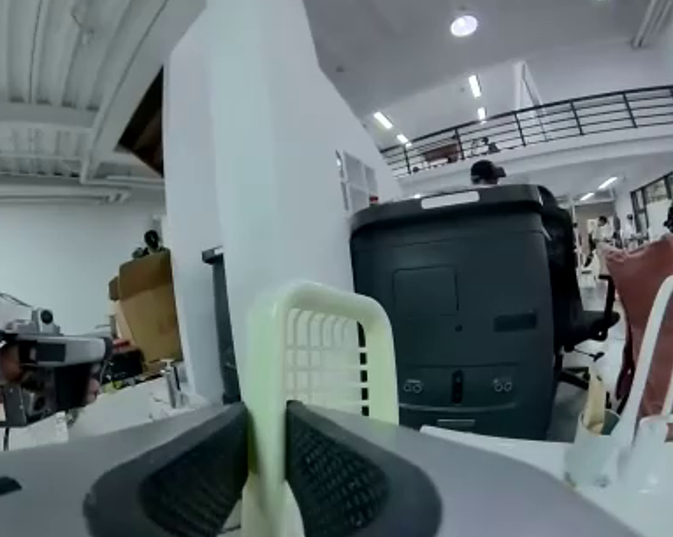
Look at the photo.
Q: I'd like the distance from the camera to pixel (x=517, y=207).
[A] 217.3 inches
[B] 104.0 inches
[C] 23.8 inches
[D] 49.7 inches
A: C
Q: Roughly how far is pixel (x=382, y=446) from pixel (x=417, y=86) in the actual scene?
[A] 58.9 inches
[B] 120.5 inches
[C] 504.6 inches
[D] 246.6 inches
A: D
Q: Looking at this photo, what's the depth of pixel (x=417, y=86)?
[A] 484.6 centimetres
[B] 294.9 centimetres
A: A
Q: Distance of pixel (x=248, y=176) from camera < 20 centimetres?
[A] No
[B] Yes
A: A
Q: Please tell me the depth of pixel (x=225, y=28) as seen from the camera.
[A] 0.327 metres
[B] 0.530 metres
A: B
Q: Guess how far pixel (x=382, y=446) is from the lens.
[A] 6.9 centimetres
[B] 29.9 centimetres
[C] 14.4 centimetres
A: A
